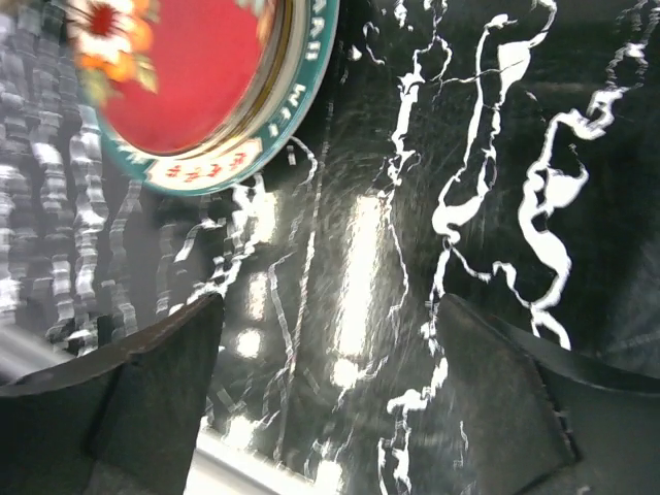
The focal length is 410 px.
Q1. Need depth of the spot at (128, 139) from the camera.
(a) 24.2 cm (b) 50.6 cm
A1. (a)

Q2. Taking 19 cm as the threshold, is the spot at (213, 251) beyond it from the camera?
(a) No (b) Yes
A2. (b)

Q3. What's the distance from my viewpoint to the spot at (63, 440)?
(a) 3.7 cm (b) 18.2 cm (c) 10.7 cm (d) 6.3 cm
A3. (d)

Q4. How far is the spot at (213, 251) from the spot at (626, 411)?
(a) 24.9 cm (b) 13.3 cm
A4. (a)

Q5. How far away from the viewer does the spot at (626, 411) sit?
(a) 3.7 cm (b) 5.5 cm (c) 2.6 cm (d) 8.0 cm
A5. (b)

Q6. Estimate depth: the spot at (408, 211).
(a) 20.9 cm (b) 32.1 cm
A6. (a)

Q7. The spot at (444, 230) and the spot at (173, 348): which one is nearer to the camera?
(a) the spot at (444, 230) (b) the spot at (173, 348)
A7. (b)

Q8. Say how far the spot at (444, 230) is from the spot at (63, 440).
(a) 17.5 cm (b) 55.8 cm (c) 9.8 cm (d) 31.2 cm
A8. (a)

